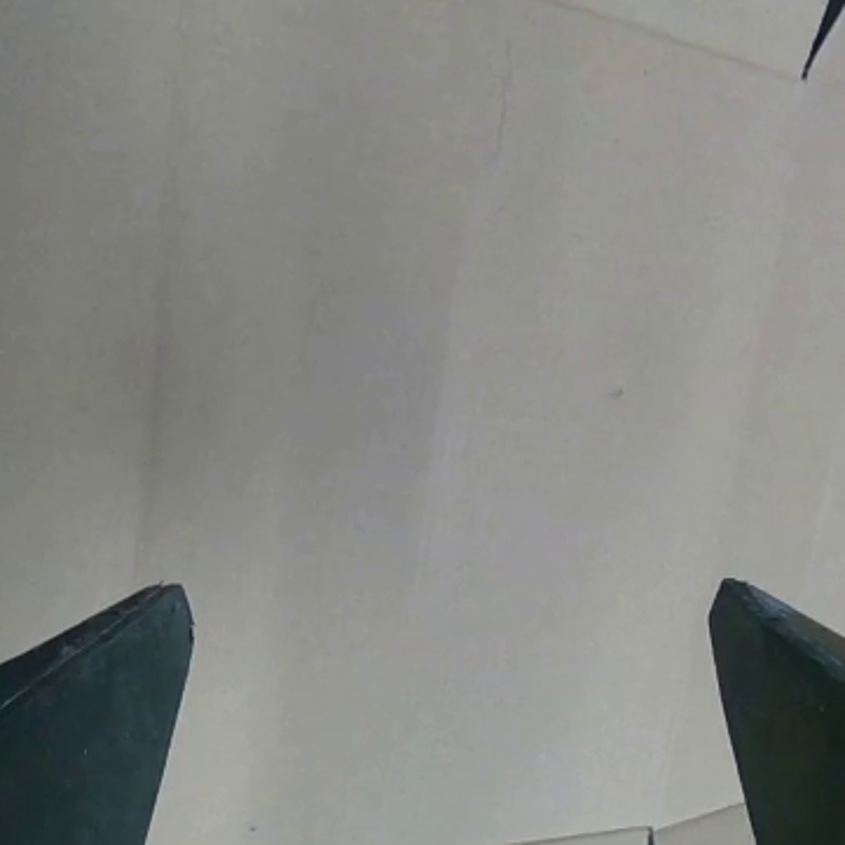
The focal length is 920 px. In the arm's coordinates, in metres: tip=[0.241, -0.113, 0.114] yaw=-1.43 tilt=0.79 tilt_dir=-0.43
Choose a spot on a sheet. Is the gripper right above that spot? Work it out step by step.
Sheet: pixel (450, 394)
Where the gripper would land: (264, 486)
Gap right in the picture ≈ 0.054 m
Gap up in the picture ≈ 0.020 m
Picture right, in the arm's axes = (cos(yaw), sin(yaw)) = (cos(-1.43), sin(-1.43)) = (0.140, -0.990)
Picture up, in the arm's axes = (-sin(yaw), cos(yaw)) = (0.990, 0.140)
Move = gap right × picture right + gap up × picture up = 0.054 × (0.140, -0.990) + 0.020 × (0.990, 0.140) = (0.027, -0.051) m
Goal = tip + move = (0.241, -0.113) + (0.027, -0.051) = (0.268, -0.164) m
Length of the move = √(0.027² + (-0.051)²) = 0.058 m
Lined up (within 0.02 m)? 0.058 ≥ 0.02, so no
